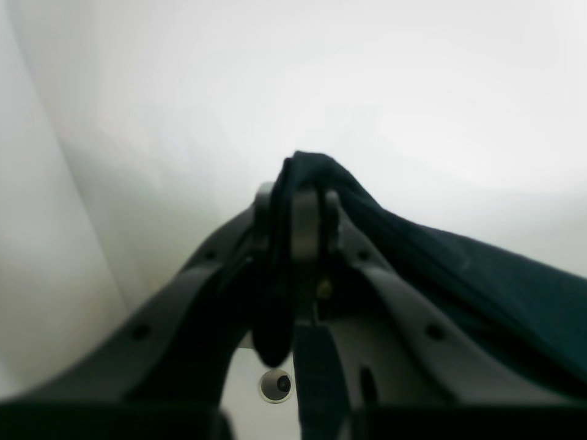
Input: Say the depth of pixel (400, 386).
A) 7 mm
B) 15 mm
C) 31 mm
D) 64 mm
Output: D
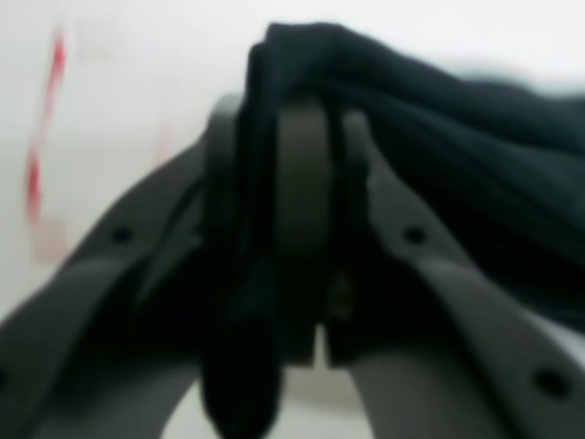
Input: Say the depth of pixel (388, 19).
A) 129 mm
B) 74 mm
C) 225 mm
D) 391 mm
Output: D
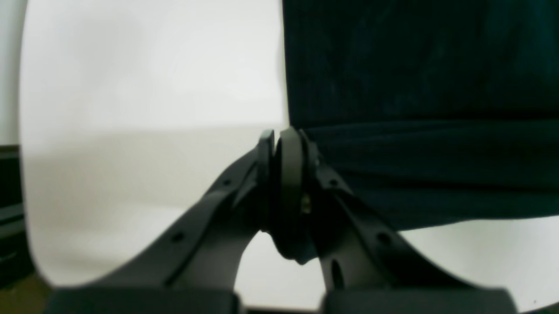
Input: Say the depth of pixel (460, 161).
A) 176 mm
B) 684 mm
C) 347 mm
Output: A
